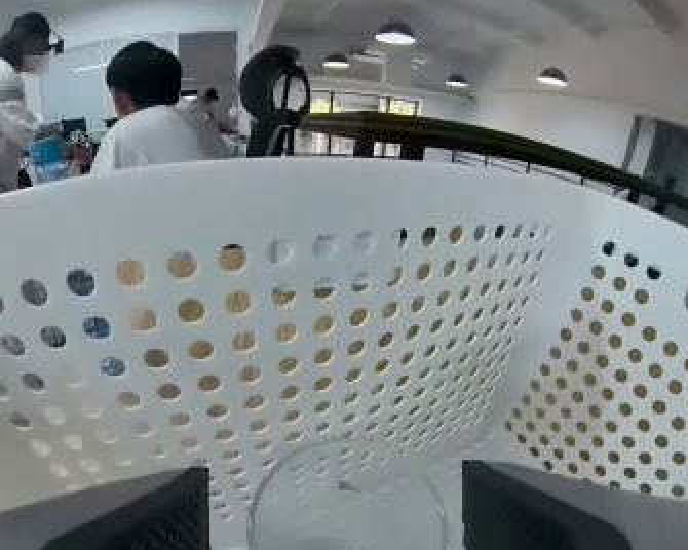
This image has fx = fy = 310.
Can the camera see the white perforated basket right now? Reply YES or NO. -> YES.
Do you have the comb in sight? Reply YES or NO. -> NO.
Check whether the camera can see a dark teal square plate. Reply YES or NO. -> NO.
